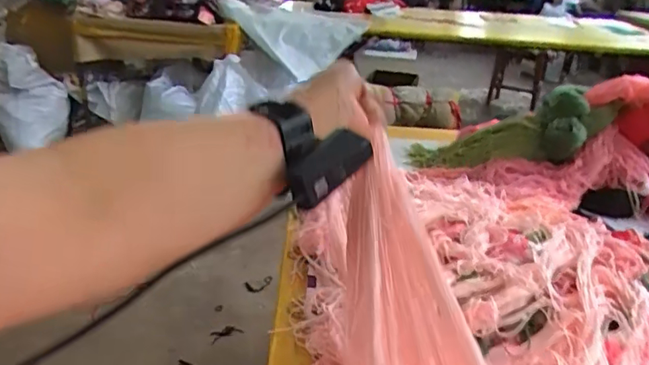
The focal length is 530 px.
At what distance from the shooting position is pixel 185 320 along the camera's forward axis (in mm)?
1507

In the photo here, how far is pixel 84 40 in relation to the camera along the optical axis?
2.529m

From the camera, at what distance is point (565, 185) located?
82.6cm

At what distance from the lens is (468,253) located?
546 mm

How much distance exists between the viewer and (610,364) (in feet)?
1.376

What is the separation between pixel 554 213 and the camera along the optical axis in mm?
784

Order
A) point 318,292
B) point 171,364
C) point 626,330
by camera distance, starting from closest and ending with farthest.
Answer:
1. point 626,330
2. point 318,292
3. point 171,364

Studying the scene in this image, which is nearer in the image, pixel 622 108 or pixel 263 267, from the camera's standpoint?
pixel 622 108

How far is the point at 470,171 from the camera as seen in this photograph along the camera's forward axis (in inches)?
34.73

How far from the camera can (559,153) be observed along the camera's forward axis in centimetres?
85.9

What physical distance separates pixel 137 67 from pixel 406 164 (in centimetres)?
212.7

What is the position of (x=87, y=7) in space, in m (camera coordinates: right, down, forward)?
(-1.118, -0.825, 2.478)

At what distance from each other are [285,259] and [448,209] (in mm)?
208

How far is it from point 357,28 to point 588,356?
2.240 m

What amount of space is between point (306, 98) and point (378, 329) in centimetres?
20.9

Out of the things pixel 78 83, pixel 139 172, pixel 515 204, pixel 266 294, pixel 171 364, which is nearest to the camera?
pixel 139 172

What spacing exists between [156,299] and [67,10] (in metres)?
1.717

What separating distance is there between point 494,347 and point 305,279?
9.71 inches

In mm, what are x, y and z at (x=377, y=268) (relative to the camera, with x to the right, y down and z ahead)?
(35, 57, 346)

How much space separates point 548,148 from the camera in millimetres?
871

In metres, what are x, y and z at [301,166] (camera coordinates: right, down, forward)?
(-0.016, -0.011, 0.375)

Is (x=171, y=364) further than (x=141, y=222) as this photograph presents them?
Yes

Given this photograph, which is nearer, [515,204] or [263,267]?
[515,204]
